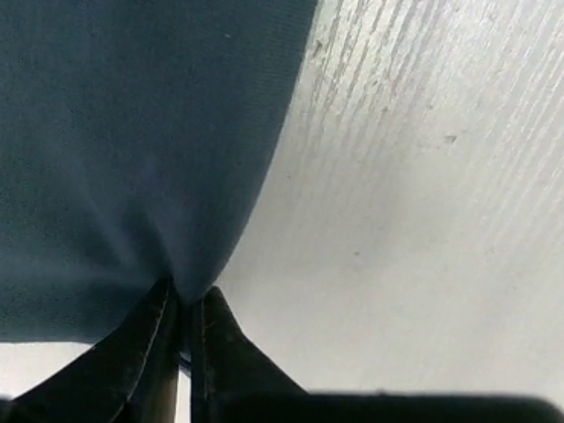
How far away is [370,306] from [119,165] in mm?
78

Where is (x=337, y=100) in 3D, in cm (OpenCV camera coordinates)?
(1.2, -2.4, 13.5)

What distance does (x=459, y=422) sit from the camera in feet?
0.114

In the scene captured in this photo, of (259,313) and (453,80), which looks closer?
(453,80)

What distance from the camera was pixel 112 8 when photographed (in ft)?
0.383

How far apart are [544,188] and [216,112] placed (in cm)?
8.3

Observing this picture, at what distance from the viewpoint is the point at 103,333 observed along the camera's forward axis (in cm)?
15.8

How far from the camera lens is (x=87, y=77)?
0.123 m

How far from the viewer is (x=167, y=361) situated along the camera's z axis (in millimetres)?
93

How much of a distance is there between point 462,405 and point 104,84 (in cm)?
10.8

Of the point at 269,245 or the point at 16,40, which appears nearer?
the point at 16,40

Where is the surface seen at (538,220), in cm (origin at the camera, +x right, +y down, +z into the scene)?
(6.4, 0.2, 15.9)

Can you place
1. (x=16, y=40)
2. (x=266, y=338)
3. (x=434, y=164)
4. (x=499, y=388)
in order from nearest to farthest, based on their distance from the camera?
(x=16, y=40), (x=434, y=164), (x=266, y=338), (x=499, y=388)

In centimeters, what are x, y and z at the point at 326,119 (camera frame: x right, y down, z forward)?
(1.0, -2.0, 13.6)

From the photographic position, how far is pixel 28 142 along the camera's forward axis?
0.129 meters

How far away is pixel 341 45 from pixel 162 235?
59 mm

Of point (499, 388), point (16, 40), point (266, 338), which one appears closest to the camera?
point (16, 40)

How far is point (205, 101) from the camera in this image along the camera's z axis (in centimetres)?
12.8

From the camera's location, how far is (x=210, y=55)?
12.3 centimetres

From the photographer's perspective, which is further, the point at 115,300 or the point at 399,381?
the point at 399,381

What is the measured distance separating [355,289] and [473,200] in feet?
0.122

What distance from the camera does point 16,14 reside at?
116 mm
